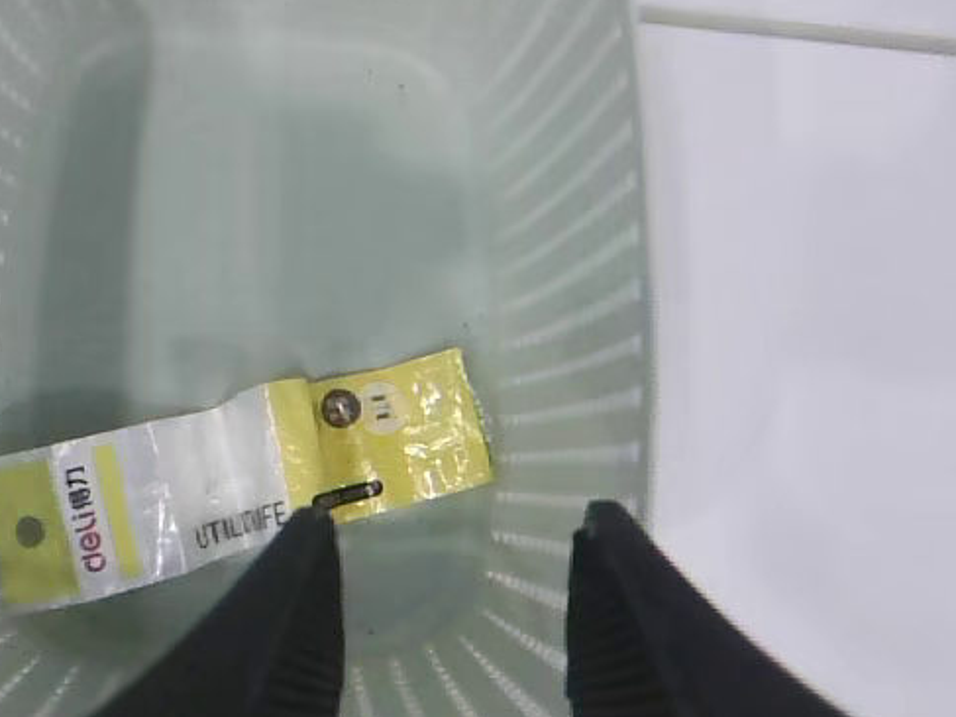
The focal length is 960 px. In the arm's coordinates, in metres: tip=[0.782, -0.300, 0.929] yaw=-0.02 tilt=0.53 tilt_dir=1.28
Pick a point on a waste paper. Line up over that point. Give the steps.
Waste paper: pixel (224, 474)
Spot straight below the gripper: (362, 468)
Offset right in the picture ≈ -0.035 m
Offset up in the picture ≈ 0.000 m
Picture right, in the arm's axes = (cos(yaw), sin(yaw)) = (cos(-0.02), sin(-0.02)) = (1.000, -0.020)
Picture up, in the arm's axes = (-sin(yaw), cos(yaw)) = (0.020, 1.000)
Move = offset right × picture right + offset up × picture up = -0.035 × (1.000, -0.020) + 0.000 × (0.020, 1.000) = (-0.035, 0.001) m
New position = tip + move = (0.782, -0.300) + (-0.035, 0.001) = (0.747, -0.299) m
Distance to move = √((-0.035)² + 0.001²) = 0.035 m
Already lined up (within 0.02 m)? 0.035 ≥ 0.02, so no
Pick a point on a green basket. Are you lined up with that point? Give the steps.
Green basket: pixel (556, 132)
Spot straight below the gripper: (362, 468)
Offset right in the picture ≈ 0.042 m
Offset up in the picture ≈ 0.081 m
Picture right, in the arm's axes = (cos(yaw), sin(yaw)) = (cos(-0.02), sin(-0.02)) = (1.000, -0.020)
Picture up, in the arm's axes = (-sin(yaw), cos(yaw)) = (0.020, 1.000)
Move = offset right × picture right + offset up × picture up = 0.042 × (1.000, -0.020) + 0.081 × (0.020, 1.000) = (0.044, 0.080) m
New position = tip + move = (0.782, -0.300) + (0.044, 0.080) = (0.826, -0.220) m
Distance to move = √(0.044² + 0.080²) = 0.091 m
Lined up (within 0.02 m)? 0.091 ≥ 0.02, so no
